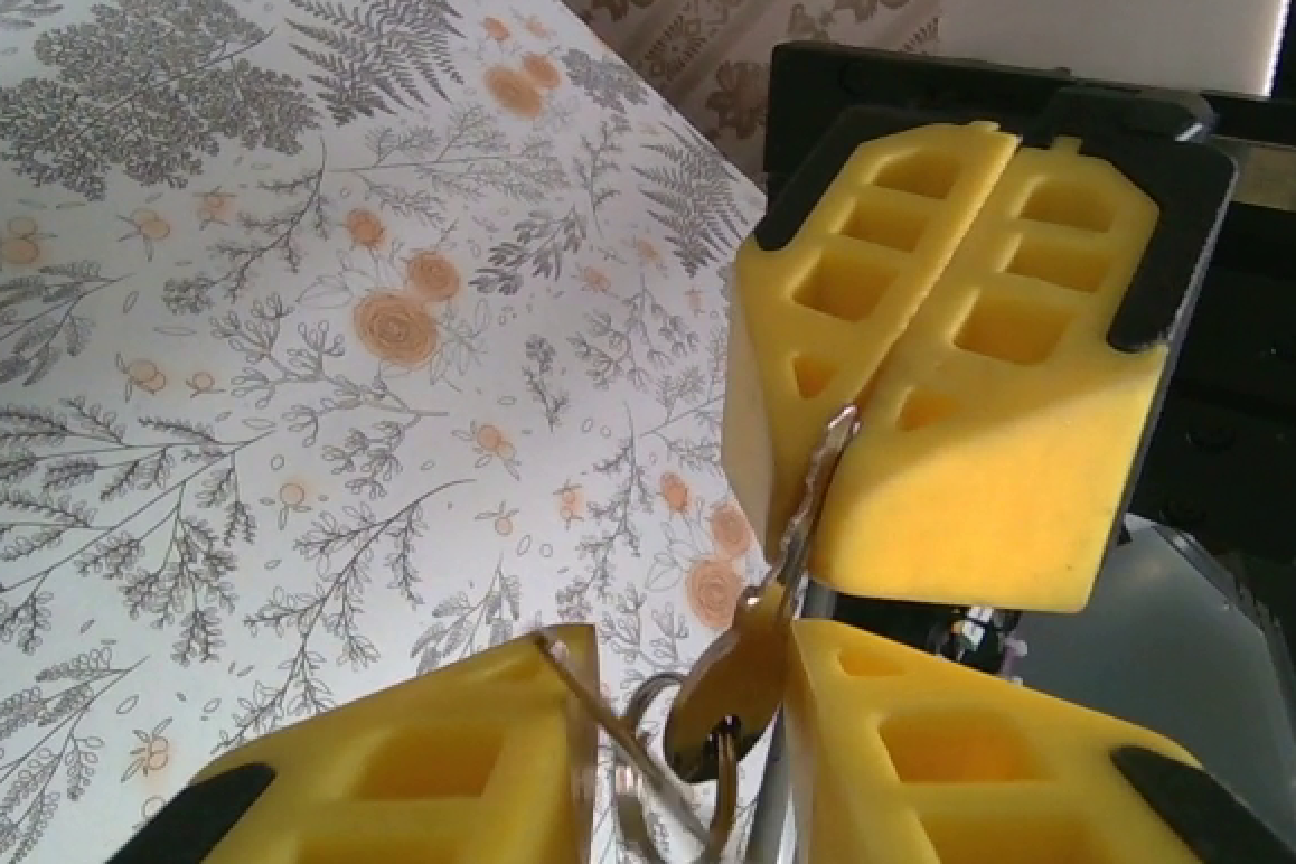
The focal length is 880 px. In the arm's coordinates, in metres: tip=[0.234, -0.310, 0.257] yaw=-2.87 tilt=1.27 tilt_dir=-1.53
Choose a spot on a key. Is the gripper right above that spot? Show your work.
Key: pixel (737, 683)
Spot straight below the gripper: (689, 660)
Gap right in the image ≈ 0.002 m
Gap up in the image ≈ -0.004 m
Image right, in the arm's axes = (cos(yaw), sin(yaw)) = (cos(-2.87), sin(-2.87)) = (-0.963, -0.268)
Image up, in the arm's axes = (-sin(yaw), cos(yaw)) = (0.268, -0.963)
Move = gap right · image right + gap up · image up = 0.002 · (-0.963, -0.268) + (-0.004) · (0.268, -0.963) = (-0.003, 0.003) m
Target = tip + move = (0.234, -0.310) + (-0.003, 0.003) = (0.231, -0.307) m
Distance to move = √((-0.003)² + 0.003²) = 0.004 m
Lined up (within 0.02 m)? 0.004 < 0.02, so yes
